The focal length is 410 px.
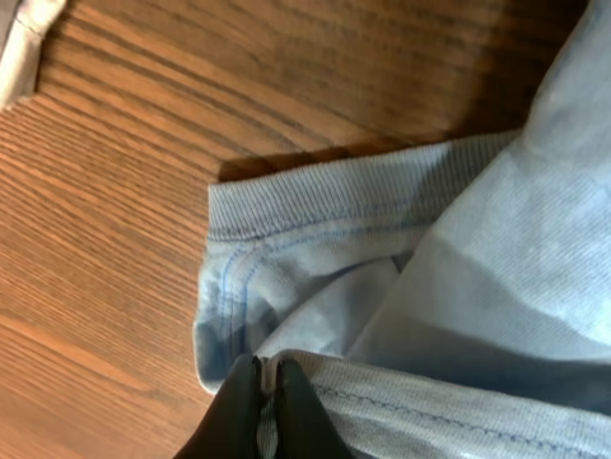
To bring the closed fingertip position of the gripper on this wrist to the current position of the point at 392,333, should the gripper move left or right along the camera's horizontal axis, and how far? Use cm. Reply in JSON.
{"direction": "right", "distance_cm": 3.2}

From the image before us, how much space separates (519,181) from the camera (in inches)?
3.91

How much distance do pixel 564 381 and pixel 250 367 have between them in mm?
80

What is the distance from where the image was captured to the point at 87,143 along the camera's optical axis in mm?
138

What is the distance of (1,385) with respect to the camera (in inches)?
9.65

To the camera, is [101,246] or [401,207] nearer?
[401,207]

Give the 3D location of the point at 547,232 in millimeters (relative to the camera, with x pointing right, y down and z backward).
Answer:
(54, 1, -97)

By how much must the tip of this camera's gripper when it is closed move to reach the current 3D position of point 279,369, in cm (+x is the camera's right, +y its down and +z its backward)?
(0.4, -0.5, 1.0)

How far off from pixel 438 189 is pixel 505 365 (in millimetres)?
48

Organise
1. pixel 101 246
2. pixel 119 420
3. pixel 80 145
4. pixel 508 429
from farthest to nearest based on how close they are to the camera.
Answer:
pixel 119 420 → pixel 101 246 → pixel 80 145 → pixel 508 429

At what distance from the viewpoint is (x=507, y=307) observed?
10.5cm

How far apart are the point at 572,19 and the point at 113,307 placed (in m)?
0.18

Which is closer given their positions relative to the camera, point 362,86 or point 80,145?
point 362,86

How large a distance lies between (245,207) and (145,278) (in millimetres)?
66

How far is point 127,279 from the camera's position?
167 mm

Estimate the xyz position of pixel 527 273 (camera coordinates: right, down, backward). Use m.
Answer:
(0.052, 0.010, -0.101)

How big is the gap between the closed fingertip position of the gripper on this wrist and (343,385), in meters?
0.02

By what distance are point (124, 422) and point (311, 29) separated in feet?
0.74

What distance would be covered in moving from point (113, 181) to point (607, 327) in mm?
150

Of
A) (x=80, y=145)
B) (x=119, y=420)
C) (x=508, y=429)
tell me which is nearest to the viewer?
(x=508, y=429)

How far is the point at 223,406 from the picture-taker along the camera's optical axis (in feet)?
0.22

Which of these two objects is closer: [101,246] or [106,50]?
[106,50]

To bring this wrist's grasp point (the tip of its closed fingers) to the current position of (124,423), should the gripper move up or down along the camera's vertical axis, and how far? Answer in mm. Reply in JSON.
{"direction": "down", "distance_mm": 77}

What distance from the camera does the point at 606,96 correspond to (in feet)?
0.28

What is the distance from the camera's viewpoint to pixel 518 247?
0.332ft

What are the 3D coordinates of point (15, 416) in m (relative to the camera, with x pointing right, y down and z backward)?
(-0.196, 0.127, -0.261)

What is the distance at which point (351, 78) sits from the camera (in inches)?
4.27
